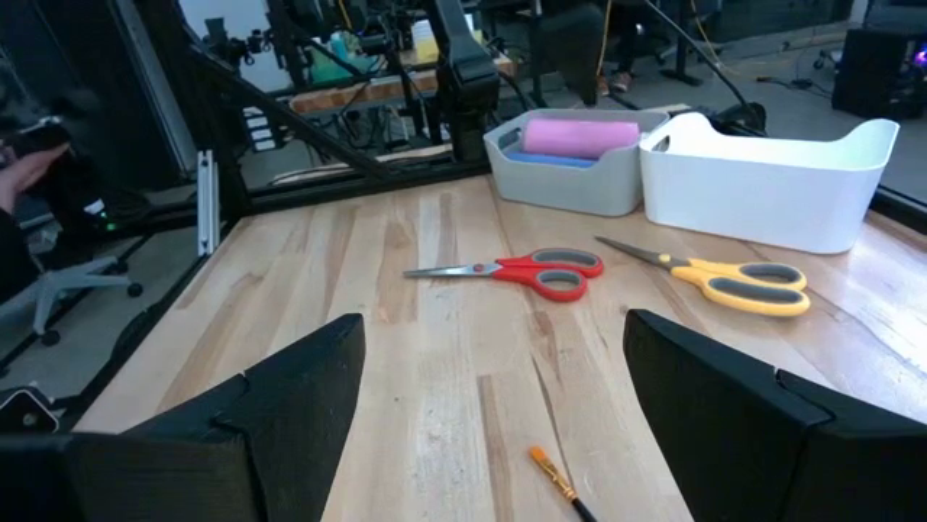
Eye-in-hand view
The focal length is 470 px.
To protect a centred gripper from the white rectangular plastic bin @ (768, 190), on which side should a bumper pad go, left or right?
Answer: right
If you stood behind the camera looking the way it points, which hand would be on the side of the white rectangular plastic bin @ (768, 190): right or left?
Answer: right
